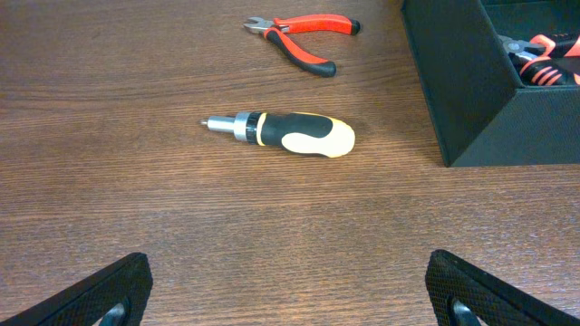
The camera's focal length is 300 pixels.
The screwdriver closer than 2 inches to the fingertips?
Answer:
no
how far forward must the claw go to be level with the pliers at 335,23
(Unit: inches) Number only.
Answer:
9.3
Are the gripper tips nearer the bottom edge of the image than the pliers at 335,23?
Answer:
yes
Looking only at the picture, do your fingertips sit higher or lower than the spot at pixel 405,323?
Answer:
higher
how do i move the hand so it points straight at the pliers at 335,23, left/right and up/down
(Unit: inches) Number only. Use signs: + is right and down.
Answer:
[1.7, -2.7]
